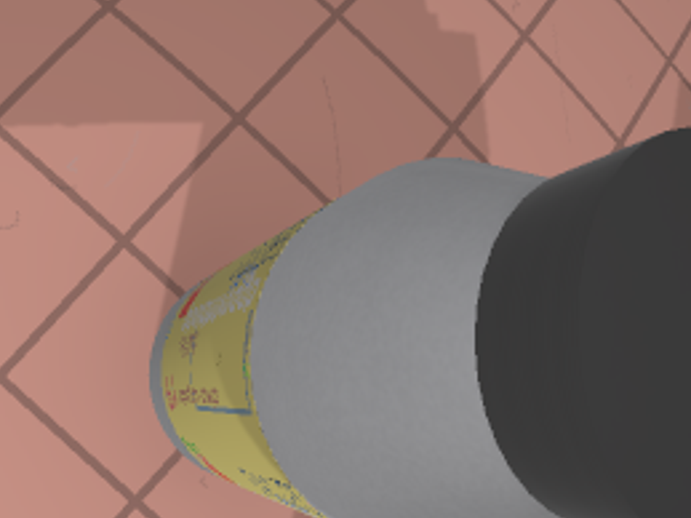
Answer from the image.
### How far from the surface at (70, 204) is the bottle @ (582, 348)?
13.2 cm

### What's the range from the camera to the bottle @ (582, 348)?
5.3 cm

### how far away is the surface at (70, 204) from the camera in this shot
16.4 cm

